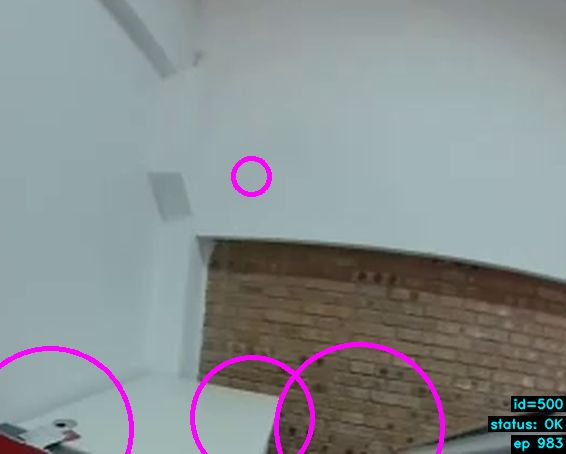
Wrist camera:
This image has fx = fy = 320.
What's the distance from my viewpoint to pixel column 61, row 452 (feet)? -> 1.6 feet
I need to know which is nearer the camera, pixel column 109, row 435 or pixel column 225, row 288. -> Pixel column 109, row 435
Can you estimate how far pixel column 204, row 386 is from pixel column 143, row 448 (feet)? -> 2.3 feet
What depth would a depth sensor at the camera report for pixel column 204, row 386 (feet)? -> 4.2 feet
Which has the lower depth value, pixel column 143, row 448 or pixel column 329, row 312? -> Pixel column 143, row 448
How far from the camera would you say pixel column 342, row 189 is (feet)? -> 5.1 feet
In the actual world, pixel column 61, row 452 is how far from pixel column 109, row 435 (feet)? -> 0.5 feet
